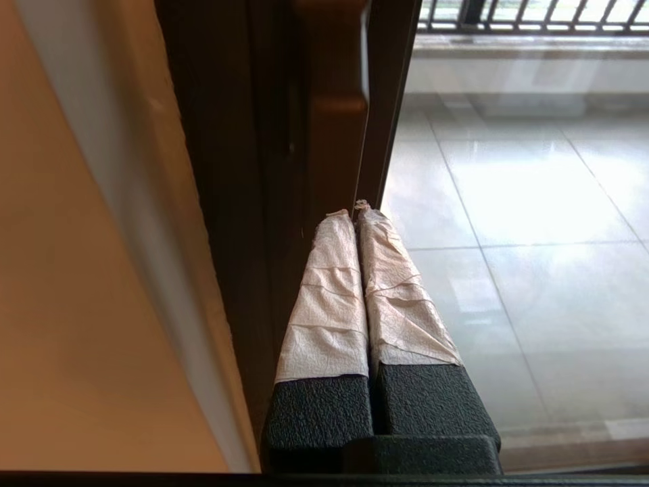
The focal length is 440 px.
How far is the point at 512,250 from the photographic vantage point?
1603mm

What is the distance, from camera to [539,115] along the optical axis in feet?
6.891

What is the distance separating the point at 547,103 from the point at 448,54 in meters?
0.593

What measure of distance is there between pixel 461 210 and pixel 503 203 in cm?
17.8

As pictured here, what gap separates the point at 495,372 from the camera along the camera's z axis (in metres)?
1.281

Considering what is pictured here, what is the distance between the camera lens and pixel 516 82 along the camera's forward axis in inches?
80.26

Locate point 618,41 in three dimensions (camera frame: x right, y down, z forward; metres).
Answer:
(1.343, -0.921, 2.028)

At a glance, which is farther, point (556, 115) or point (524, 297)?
point (556, 115)

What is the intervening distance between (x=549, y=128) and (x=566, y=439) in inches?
55.94

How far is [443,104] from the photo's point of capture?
2110 mm

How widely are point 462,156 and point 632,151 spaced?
78.8 cm

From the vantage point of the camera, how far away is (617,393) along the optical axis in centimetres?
126.5

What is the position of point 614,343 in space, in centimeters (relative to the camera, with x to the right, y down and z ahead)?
(90.7, 31.2, 137.8)

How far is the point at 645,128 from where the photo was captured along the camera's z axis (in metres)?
2.071

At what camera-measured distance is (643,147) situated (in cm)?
200.1

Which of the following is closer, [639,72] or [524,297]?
[524,297]

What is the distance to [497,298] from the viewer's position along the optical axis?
1.460 m

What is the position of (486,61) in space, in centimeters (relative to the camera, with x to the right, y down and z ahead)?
(71.2, -80.3, 195.4)

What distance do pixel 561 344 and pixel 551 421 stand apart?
261 millimetres

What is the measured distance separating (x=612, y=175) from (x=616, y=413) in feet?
3.565

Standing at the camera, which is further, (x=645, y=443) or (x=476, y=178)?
(x=476, y=178)
